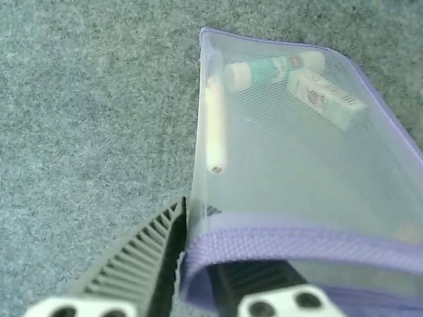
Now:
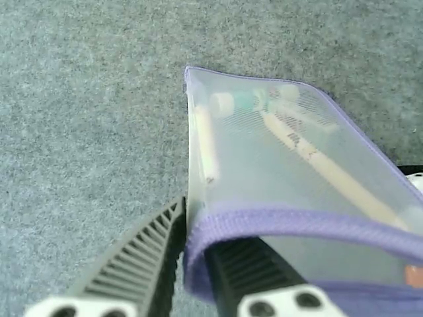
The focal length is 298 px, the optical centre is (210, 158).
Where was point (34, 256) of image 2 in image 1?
[27, 238]
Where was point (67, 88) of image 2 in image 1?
[57, 58]
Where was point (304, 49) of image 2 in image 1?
[318, 16]
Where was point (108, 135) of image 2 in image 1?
[103, 111]
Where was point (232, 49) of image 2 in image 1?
[239, 15]
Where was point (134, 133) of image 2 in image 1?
[131, 108]
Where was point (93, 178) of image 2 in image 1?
[87, 157]
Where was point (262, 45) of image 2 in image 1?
[272, 11]
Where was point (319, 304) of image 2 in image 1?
on the gripper
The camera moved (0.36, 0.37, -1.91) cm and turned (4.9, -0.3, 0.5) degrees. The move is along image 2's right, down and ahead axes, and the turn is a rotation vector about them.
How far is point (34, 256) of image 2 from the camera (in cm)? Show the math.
In image 1: (27, 238)
Lens distortion: small
Without the rotation = (27, 238) rotated by (-4.9, 0.3, -0.5) degrees = (25, 267)
Disparity in y = 267 − 256 = 11 px
Pixels from centre = 267 − 158 = 109 px
Depth = (focal length × move down − pixels from centre × move ahead) / disparity = (298 × 0.37 − 109 × (-1.91)) / 11 = (110.26 − (-208.19)) / 11 = 318.45 / 11 = 28.9 cm
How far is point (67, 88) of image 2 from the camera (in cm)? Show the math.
In image 1: (57, 58)
Lens distortion: small
Without the rotation = (57, 58) rotated by (-4.9, 0.3, -0.5) degrees = (62, 87)
Disparity in x = 62 − 67 = -5 px, too small to triangulate
Estimated depth ≈ 29.1 cm
